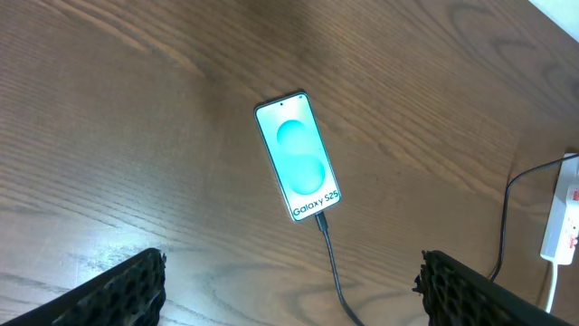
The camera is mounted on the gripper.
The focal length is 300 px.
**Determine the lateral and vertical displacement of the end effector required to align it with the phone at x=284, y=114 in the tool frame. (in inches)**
0.3 inches to the left, then 1.1 inches down

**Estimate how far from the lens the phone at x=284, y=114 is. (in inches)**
about 13.7 inches

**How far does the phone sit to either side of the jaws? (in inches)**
0.3 inches to the left

